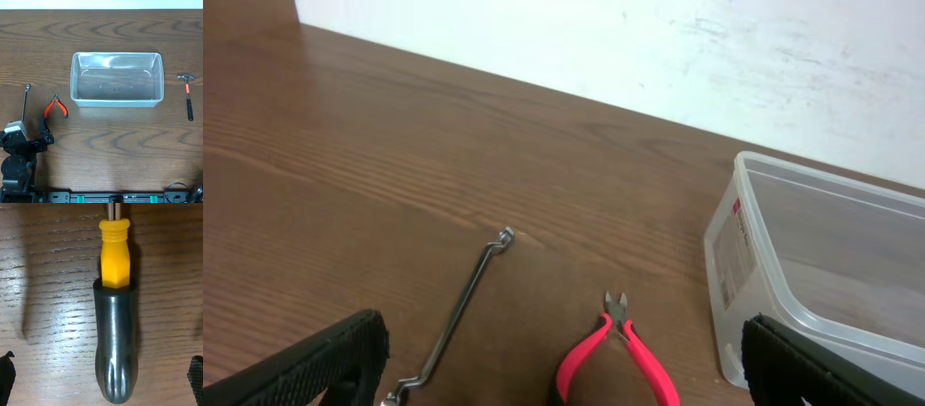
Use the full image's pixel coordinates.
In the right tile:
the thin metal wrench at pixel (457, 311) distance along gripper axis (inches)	5.2
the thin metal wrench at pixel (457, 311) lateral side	left
